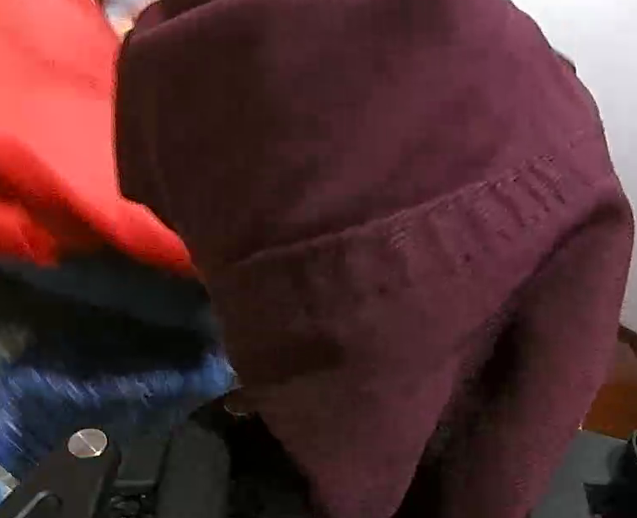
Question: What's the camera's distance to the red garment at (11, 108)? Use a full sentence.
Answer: The red garment at (11, 108) lies at roughly 0.216 metres from the camera.

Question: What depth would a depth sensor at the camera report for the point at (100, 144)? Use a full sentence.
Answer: Seen from the camera, the point at (100, 144) lies at a depth of 0.250 metres.

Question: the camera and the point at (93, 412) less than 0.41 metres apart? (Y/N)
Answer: Y

